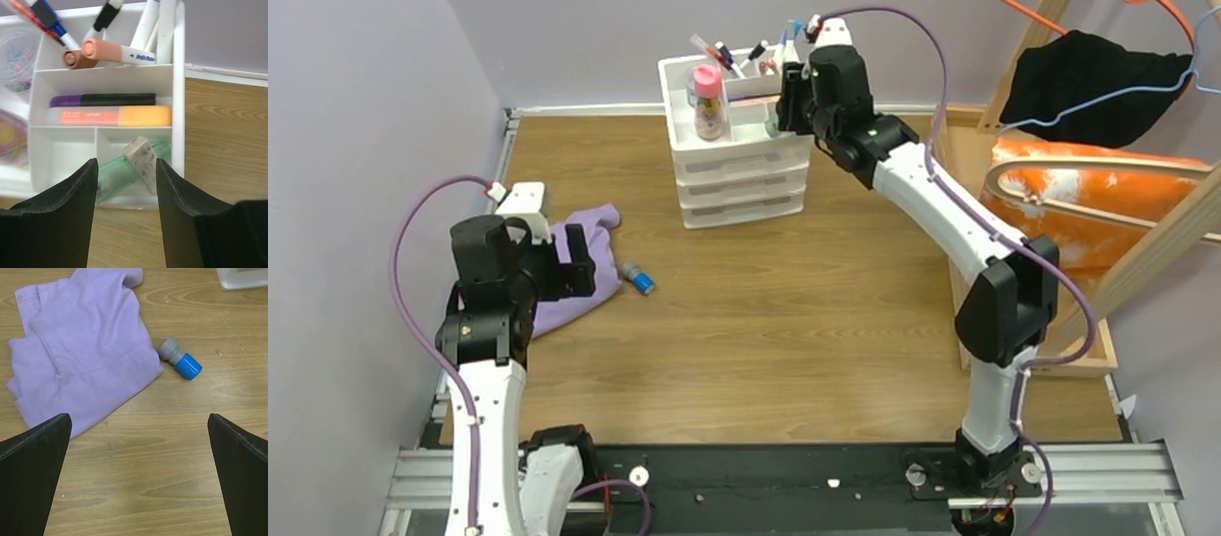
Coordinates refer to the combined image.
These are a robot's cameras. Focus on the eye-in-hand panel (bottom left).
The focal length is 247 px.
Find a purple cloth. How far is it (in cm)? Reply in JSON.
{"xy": [84, 341], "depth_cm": 32.4}
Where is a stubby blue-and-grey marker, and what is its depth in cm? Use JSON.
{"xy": [180, 359], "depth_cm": 33.7}
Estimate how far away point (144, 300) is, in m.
0.371
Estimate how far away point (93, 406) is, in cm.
31.9
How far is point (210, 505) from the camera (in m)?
0.344
